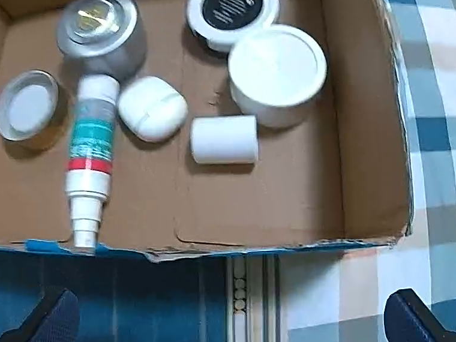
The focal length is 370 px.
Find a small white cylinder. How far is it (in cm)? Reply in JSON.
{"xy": [223, 138], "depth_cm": 24.2}
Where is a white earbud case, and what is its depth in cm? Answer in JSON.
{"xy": [153, 108], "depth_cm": 25.9}
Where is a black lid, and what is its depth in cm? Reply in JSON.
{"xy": [234, 6], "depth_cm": 26.4}
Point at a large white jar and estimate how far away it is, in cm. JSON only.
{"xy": [277, 75], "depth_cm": 23.7}
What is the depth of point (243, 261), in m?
0.25
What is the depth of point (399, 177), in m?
0.15
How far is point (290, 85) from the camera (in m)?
0.23
